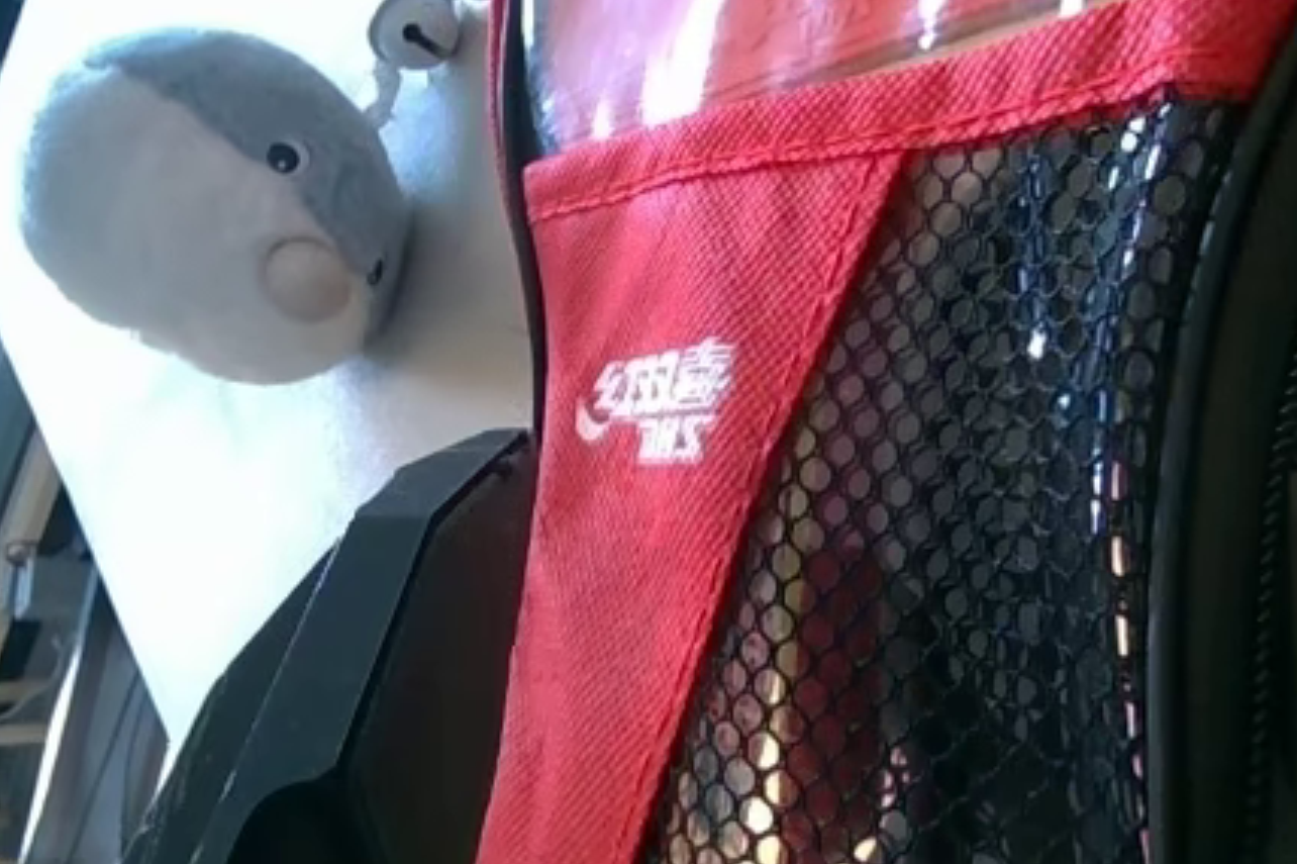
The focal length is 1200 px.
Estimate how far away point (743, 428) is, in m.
0.140
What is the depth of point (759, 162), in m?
0.153
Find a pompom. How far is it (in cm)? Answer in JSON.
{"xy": [207, 207], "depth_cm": 23.4}
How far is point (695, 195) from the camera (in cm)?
16.1
